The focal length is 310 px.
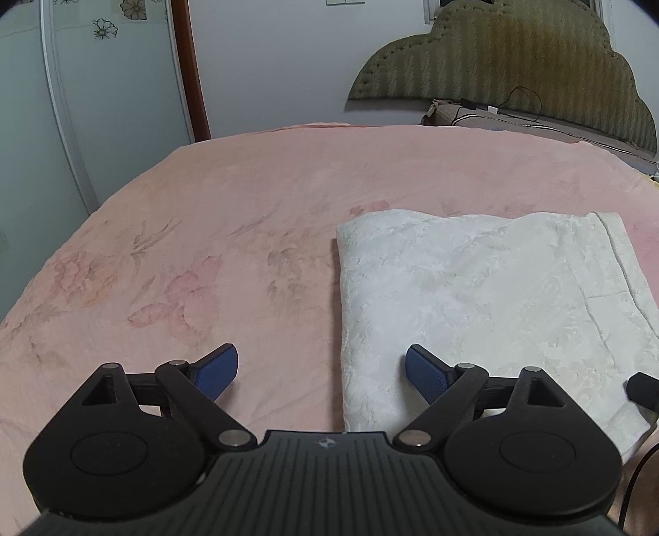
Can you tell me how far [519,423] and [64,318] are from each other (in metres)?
0.35

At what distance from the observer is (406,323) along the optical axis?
0.17 m

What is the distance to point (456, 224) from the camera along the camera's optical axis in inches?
9.46

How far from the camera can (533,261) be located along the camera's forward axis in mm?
208

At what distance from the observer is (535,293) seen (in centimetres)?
19.0

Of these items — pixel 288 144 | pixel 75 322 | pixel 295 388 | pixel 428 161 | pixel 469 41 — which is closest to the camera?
pixel 295 388

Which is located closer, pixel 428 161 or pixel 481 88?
pixel 428 161

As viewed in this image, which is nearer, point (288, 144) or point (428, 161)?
point (428, 161)

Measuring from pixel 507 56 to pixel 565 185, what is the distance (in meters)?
1.17

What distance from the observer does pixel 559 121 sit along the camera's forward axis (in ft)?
3.69

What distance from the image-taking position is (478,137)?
1.795 ft

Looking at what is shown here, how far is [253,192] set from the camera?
0.39 metres

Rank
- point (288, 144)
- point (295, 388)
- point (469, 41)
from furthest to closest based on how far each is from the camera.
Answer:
point (469, 41)
point (288, 144)
point (295, 388)

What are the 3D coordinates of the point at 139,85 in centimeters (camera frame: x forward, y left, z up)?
(87.2, 71.3, 73.8)

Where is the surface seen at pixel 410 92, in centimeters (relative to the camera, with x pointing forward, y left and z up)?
(118.9, -42.2, 83.8)

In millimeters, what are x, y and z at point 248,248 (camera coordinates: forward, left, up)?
(289, 69, 23)

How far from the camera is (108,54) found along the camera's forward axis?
0.63m

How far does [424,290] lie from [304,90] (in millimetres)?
1416

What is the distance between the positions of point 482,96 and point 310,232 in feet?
4.62

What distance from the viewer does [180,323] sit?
0.718 feet

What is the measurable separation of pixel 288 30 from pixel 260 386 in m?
1.50

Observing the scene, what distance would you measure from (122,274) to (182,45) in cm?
144.4

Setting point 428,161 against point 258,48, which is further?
point 258,48
